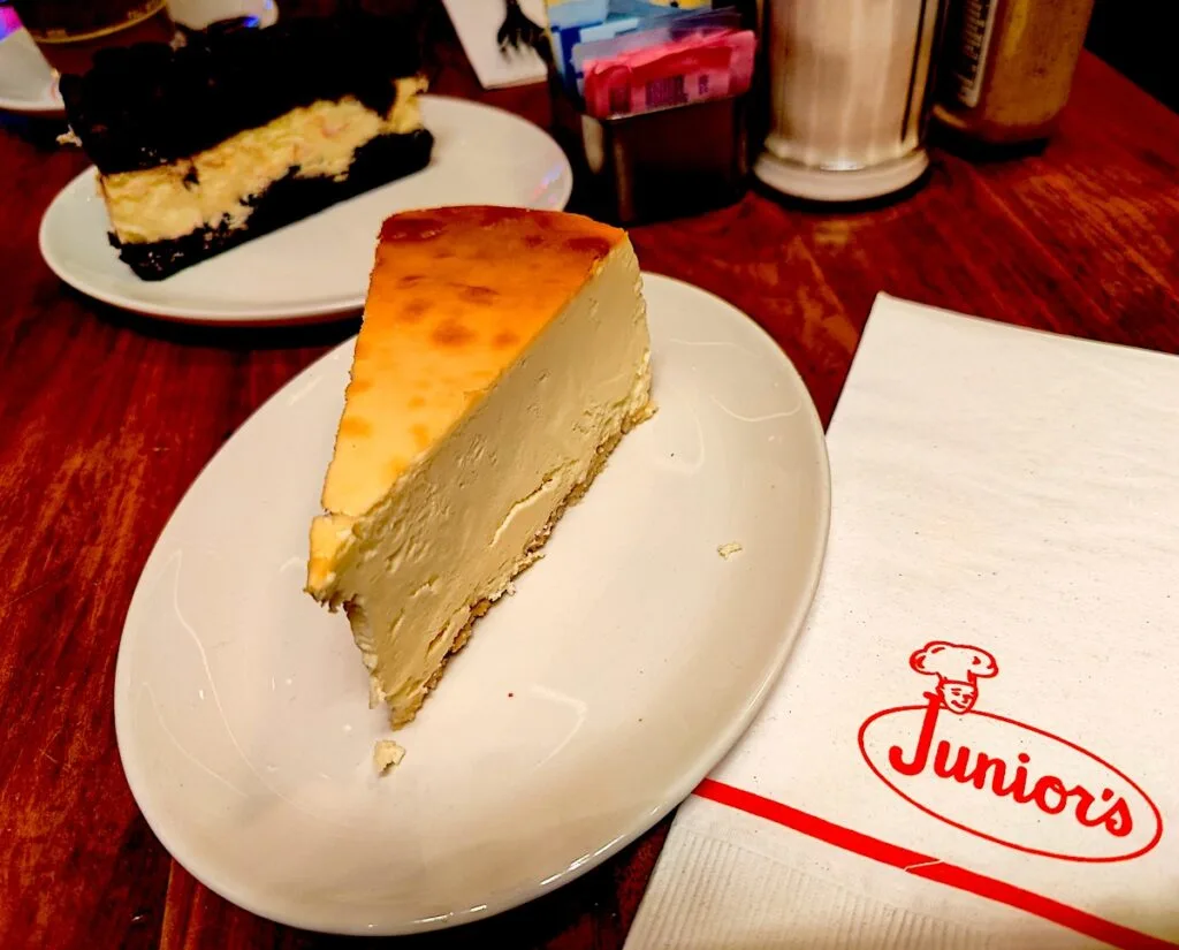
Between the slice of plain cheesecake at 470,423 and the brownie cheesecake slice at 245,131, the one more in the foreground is the slice of plain cheesecake.
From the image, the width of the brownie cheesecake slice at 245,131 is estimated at 66 millimeters.
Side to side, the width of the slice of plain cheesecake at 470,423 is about 62 millimeters.
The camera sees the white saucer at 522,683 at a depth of 245 millimeters.
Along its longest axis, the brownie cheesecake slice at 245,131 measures 109 millimeters.
